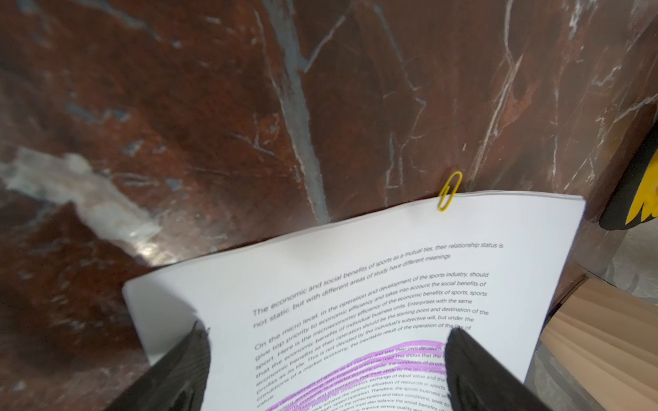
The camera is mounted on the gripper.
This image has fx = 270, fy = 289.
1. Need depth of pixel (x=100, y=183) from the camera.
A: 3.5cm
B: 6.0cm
B
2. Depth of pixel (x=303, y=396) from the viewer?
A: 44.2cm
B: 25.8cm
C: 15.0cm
C
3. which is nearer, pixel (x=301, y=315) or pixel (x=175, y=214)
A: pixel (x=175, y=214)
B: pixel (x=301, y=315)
A
